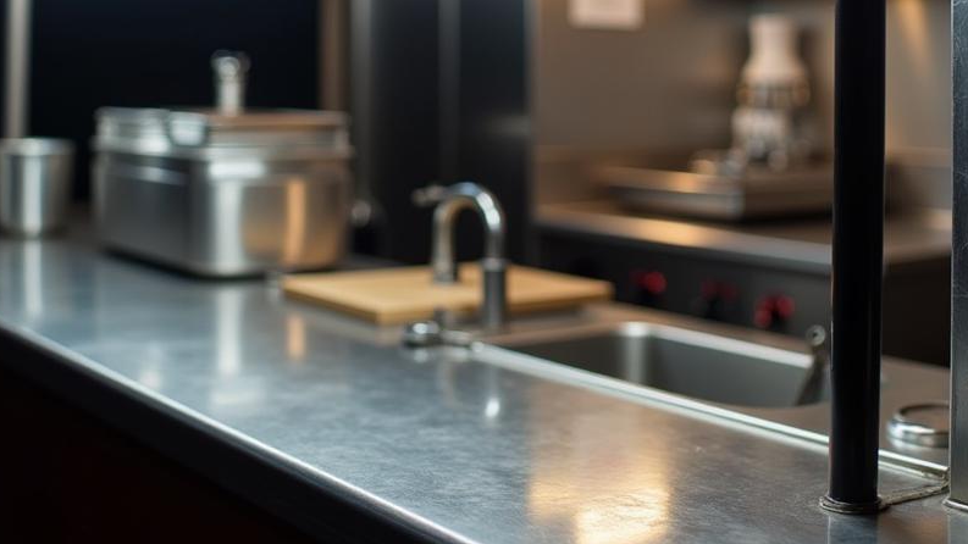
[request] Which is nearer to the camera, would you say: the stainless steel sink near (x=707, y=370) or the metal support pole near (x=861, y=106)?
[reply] the metal support pole
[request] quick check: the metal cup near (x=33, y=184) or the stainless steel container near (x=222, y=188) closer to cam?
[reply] the stainless steel container
